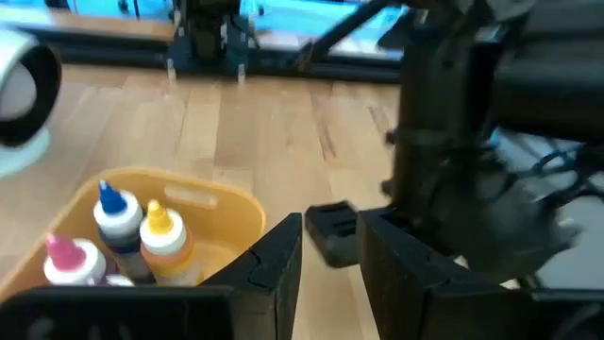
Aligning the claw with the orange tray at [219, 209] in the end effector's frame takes 8.7 centimeters to the left and 6.8 centimeters down.
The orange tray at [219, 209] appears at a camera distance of 27.3 centimeters.
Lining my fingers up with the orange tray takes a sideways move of 8.7 centimeters to the left.
